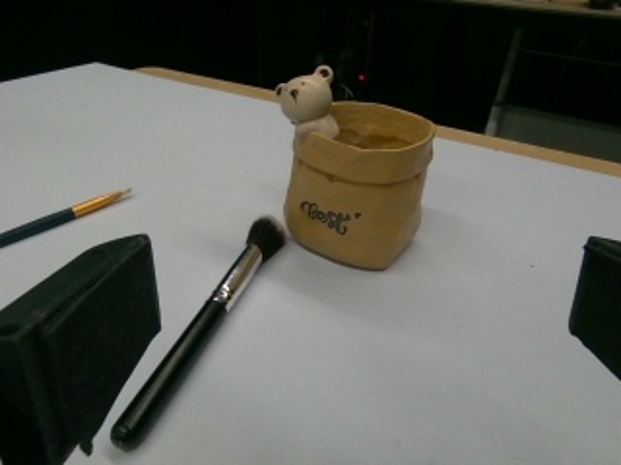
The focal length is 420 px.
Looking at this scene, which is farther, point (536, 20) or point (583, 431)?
point (536, 20)

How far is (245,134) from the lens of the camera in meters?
0.428

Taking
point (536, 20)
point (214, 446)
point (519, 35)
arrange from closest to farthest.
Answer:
1. point (214, 446)
2. point (536, 20)
3. point (519, 35)

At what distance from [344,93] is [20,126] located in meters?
1.741

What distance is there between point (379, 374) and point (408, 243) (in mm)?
97

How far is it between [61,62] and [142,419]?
145.7cm

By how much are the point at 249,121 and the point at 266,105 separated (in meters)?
0.052

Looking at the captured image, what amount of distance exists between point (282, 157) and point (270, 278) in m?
0.171

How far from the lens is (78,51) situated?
52.77 inches

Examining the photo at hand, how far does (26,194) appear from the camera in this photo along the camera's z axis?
32.2cm

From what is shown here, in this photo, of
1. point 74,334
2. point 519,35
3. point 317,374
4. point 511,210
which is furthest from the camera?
point 519,35

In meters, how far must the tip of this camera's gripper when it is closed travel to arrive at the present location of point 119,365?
0.061

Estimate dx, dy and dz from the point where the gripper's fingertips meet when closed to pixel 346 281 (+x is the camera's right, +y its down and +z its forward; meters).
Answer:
(0.008, 0.022, 0.128)

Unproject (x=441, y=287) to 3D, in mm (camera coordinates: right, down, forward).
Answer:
(75, 31, 237)

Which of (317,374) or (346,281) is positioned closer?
(317,374)

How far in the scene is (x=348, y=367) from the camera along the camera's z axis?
0.191 meters

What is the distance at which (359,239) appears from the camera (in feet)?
0.768

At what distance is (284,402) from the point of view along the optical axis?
0.176 metres

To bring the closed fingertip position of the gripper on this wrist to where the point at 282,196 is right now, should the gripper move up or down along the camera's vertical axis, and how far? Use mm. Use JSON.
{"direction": "up", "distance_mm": 34}

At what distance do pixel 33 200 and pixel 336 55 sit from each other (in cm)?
192.4

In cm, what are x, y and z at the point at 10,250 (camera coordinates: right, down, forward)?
(-18.3, 1.1, 26.3)

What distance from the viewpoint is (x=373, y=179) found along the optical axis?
0.212m

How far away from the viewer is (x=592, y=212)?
1.025 feet

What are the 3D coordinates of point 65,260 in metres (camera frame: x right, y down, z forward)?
(-0.146, 0.017, 0.256)

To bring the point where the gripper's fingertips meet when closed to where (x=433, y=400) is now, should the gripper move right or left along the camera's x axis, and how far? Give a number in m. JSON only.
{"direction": "right", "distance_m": 0.039}

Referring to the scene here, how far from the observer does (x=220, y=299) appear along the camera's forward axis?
8.37 inches

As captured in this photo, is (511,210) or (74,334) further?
(511,210)
